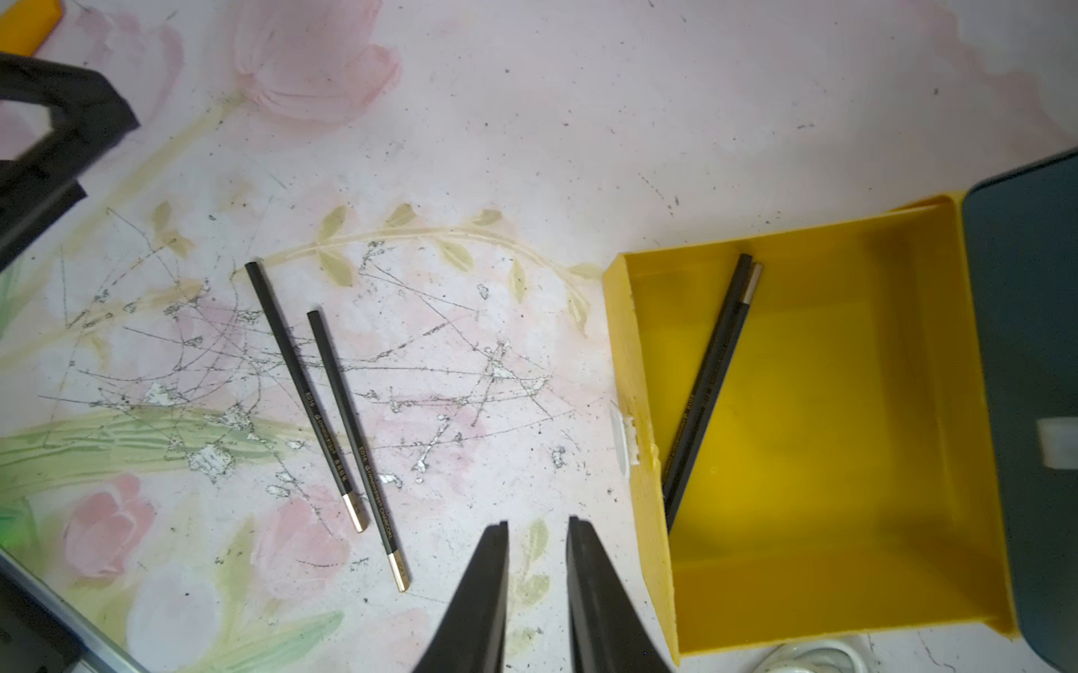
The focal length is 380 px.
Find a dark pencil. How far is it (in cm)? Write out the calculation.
Position in the image: (331, 365)
Edges: (313, 310), (406, 589)
Apparent size = sqrt((406 - 313)^2 + (589 - 310)^2) = 294 px
Physical size ≈ 17.7 cm
Distance = focal length * physical size / apparent size = 380 * 17.7 / 294 = 22.9 cm
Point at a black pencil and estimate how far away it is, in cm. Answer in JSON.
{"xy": [747, 272], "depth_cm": 23.2}
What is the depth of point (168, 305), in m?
0.25
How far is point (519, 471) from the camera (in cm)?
24.5
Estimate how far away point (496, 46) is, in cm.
24.9
